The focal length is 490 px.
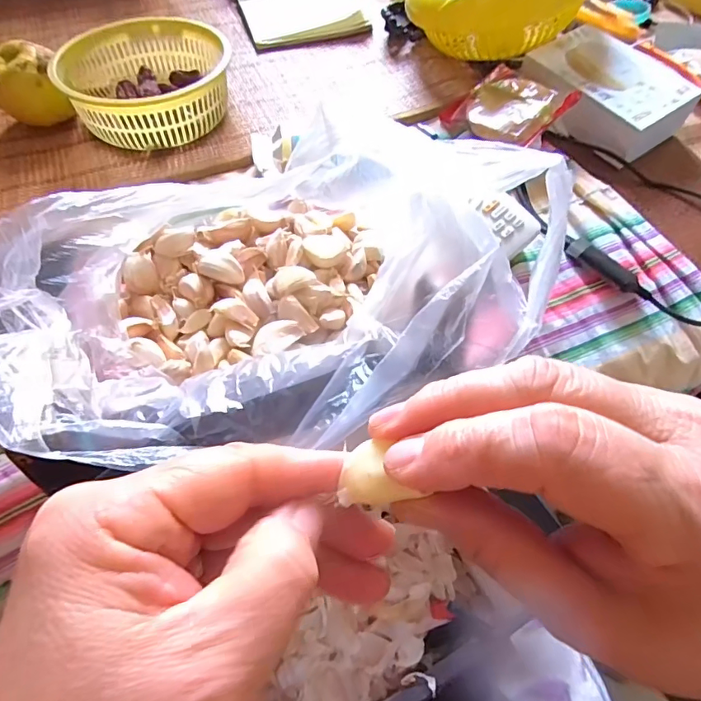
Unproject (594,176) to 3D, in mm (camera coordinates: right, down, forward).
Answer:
(215, -153, 431)

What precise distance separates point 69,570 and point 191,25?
527mm

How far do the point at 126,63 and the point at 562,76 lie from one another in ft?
1.380

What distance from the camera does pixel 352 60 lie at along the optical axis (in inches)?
21.01

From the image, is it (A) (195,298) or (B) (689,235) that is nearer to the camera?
(A) (195,298)

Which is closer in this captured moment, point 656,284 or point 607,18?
point 656,284

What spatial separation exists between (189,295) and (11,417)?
5.87 inches

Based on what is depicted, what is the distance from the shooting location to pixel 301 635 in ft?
0.931

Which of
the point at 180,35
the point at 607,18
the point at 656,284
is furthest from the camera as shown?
the point at 607,18

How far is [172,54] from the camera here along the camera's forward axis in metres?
0.488

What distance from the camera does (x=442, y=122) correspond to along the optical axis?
0.468 metres

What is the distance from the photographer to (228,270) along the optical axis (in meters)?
0.329

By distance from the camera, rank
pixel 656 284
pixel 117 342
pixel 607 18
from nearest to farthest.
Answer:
pixel 117 342
pixel 656 284
pixel 607 18

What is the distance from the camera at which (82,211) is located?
0.250m

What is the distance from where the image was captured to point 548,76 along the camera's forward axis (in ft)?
1.475

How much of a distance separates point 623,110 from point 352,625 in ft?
1.491

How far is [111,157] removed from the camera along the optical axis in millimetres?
445

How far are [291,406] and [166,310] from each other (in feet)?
0.510

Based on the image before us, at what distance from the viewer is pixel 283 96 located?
1.636 feet

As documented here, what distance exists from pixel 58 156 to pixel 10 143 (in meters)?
0.053

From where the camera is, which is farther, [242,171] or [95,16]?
[95,16]

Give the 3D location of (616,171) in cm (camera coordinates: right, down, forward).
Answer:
(23.9, -16.1, 44.1)

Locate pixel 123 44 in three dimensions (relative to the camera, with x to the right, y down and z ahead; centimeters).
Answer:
(-22.4, -30.2, 48.2)
